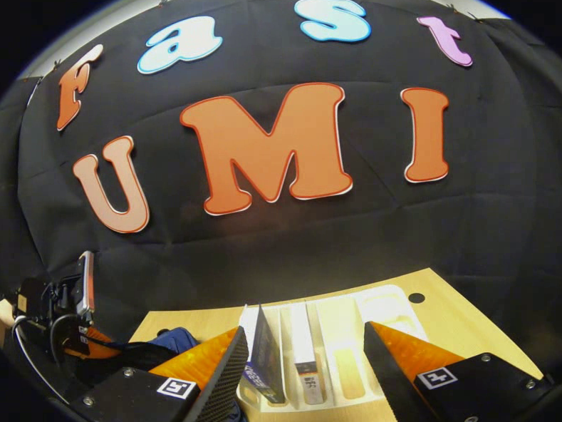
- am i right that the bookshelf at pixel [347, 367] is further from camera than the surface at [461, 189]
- nope
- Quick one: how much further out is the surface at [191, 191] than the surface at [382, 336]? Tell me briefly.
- 0.442m.
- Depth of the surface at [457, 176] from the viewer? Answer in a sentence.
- The surface at [457, 176] sits about 0.565m away.
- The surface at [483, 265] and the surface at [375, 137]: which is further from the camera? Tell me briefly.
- The surface at [483, 265], I'd say.
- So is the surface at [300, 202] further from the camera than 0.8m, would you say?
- nope
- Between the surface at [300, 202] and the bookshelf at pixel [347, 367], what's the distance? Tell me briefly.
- Close to 0.483m.
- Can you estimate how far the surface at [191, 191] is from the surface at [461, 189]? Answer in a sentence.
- That's roughly 0.820m.
